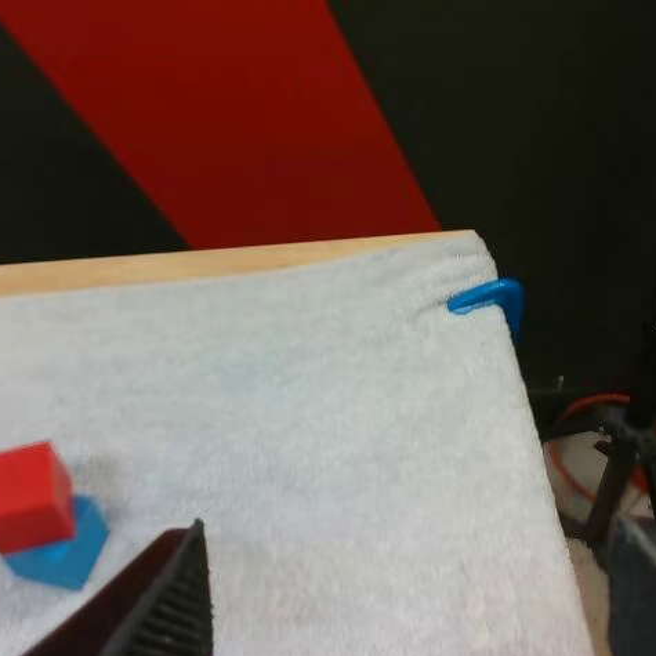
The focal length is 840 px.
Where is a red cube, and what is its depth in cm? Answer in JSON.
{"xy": [24, 507], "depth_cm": 41.8}
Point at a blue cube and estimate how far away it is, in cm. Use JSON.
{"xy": [64, 565], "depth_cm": 44.6}
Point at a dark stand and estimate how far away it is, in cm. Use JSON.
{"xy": [647, 399], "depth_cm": 105.0}
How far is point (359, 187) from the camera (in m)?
0.974
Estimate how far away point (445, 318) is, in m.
0.595
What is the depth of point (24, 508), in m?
0.418
